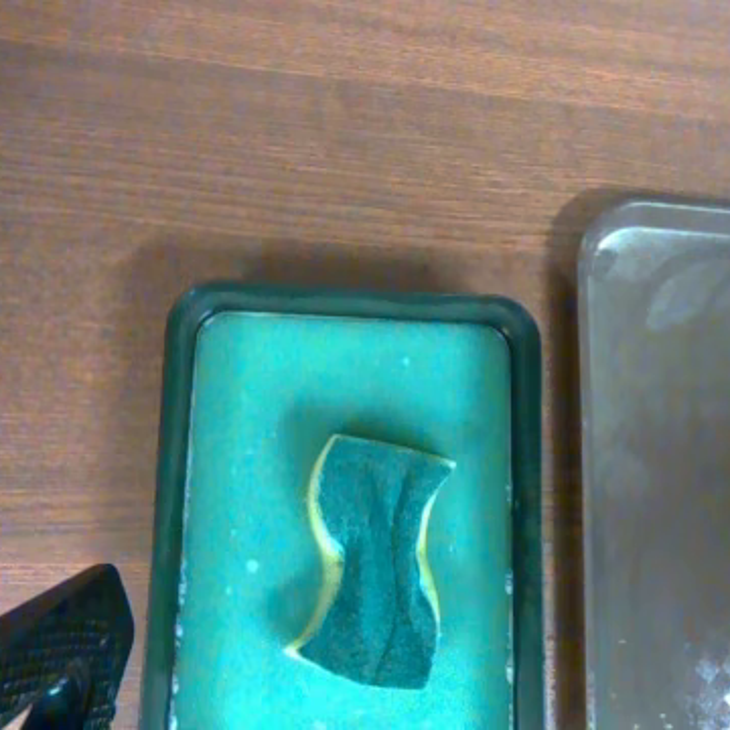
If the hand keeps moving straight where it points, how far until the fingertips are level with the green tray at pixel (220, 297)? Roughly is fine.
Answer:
25 cm
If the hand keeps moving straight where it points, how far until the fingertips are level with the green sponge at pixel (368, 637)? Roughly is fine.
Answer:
16 cm
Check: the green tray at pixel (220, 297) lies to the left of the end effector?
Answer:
Yes
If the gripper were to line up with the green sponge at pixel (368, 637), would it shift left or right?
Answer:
Left
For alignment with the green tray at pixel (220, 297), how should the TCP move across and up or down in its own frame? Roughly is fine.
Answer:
Left 12 cm, down 5 cm
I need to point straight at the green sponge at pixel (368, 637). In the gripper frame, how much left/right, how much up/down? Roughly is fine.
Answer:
Left 4 cm, down 19 cm
